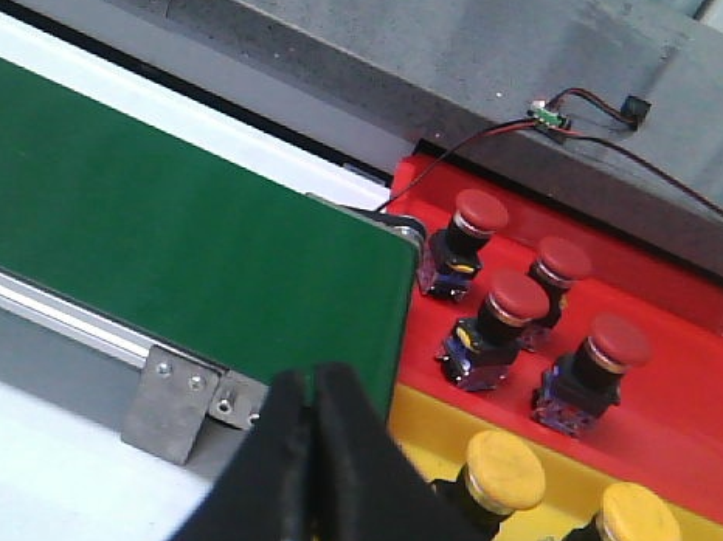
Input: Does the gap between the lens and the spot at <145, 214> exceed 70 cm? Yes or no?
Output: No
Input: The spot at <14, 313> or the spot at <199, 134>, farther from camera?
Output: The spot at <199, 134> is further away.
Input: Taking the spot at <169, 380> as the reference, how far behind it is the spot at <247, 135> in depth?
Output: My estimate is 26.5 cm.
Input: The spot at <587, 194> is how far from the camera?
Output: 59.4 cm from the camera.
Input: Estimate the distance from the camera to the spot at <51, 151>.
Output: 38.9 cm or so.
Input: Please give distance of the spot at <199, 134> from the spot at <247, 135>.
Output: Straight line: 4.2 cm.
